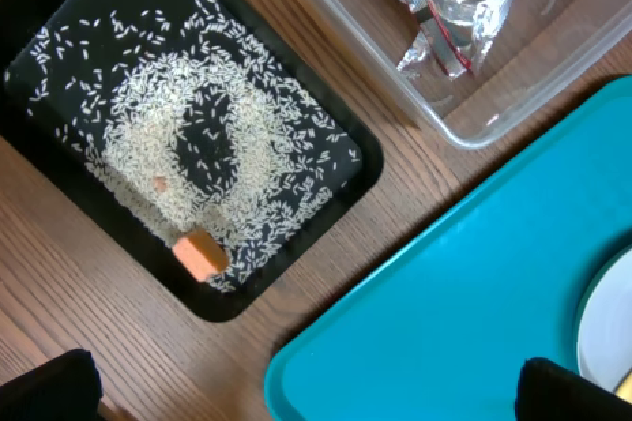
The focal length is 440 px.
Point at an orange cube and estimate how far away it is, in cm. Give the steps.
Position in the image: (200, 255)
Edges: (184, 237), (217, 273)
Apparent span = sqrt((217 - 184)^2 + (273 - 237)^2) = 49 px
Physical span ≈ 3.6 cm
Distance = focal length * physical span / apparent span = 440 * 3.6 / 49 = 32.3 cm
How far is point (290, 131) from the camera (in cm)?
34.5
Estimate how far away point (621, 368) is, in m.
0.377
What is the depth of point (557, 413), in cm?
8.1
